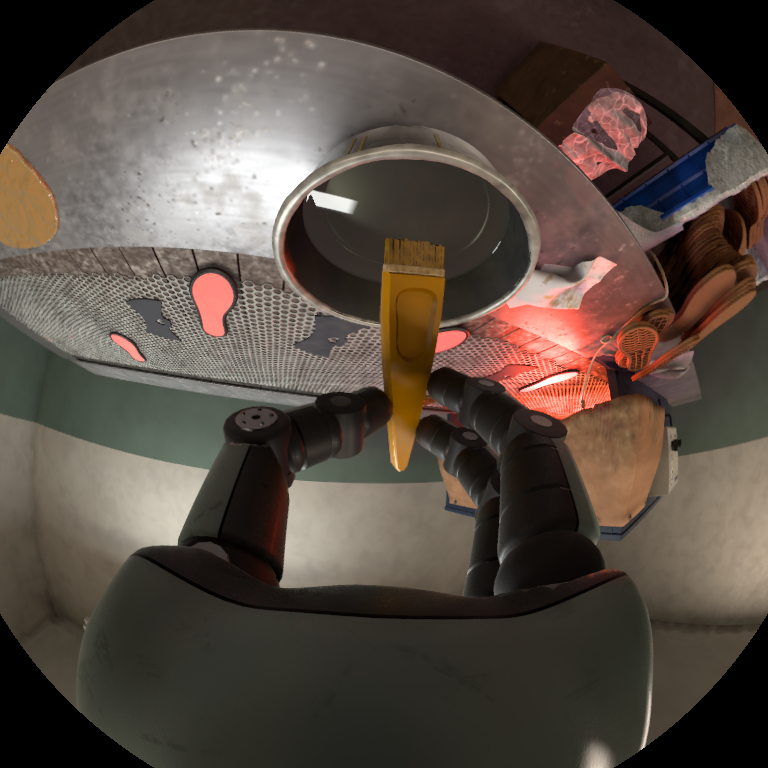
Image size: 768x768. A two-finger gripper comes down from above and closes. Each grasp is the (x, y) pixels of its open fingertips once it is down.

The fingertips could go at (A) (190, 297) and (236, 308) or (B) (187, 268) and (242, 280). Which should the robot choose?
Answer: A

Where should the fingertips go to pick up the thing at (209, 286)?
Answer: [[189, 299], [235, 312]]

